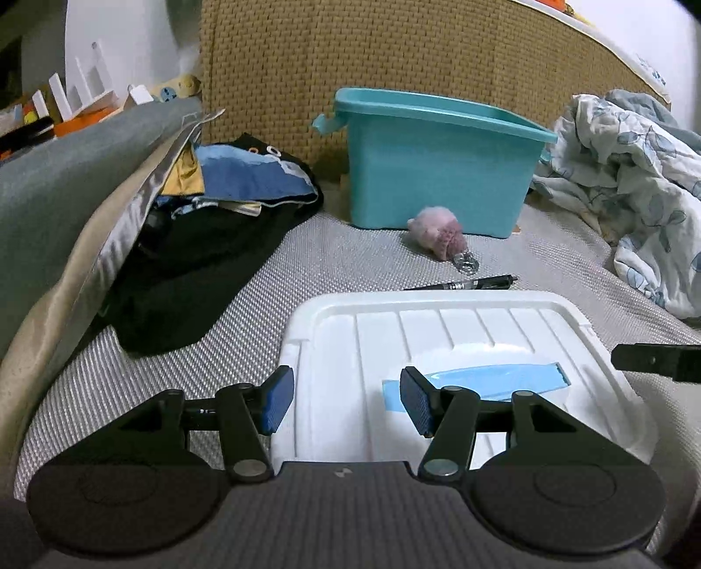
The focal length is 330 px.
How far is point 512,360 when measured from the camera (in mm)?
210

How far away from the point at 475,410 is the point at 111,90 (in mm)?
711

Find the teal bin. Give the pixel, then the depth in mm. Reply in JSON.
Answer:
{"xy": [438, 175], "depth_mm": 335}

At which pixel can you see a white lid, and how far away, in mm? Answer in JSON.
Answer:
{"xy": [438, 333], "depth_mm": 231}

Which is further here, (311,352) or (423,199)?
(423,199)

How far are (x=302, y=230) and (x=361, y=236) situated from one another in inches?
2.77

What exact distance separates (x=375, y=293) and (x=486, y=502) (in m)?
0.21

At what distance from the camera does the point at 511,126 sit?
0.910ft

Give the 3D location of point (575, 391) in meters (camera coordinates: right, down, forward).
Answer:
(0.162, 0.070, 0.184)

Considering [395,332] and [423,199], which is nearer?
[395,332]

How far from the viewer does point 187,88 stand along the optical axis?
0.49 m

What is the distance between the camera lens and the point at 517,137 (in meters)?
0.29

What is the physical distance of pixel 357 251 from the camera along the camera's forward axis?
347mm

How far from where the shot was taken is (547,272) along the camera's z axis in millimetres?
331

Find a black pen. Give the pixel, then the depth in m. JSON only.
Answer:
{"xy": [465, 285], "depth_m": 0.289}

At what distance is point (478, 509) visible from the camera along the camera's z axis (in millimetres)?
46

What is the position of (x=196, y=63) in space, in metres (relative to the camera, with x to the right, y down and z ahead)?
(-0.329, -0.504, 0.530)

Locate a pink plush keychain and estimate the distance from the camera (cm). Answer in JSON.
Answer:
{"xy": [438, 234], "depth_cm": 31.7}

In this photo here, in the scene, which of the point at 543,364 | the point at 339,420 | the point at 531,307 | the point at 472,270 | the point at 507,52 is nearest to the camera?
the point at 339,420

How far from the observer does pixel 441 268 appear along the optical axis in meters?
0.33

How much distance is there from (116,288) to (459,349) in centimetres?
28.8
